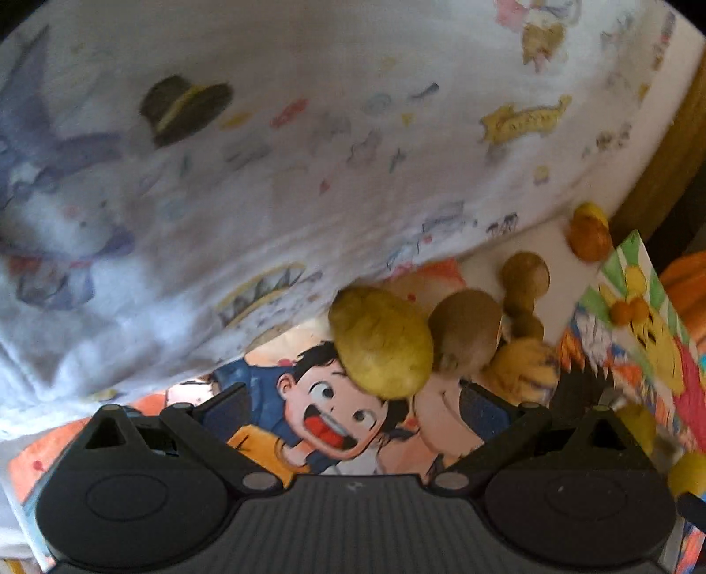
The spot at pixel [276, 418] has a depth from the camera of 17.5 cm.
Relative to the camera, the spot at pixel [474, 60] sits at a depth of 7.3 cm.
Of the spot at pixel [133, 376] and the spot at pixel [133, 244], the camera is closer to the spot at pixel [133, 244].
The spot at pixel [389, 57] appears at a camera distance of 6.1 cm.
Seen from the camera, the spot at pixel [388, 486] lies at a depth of 5.9 cm.
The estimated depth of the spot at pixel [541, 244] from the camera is 36.1 cm.
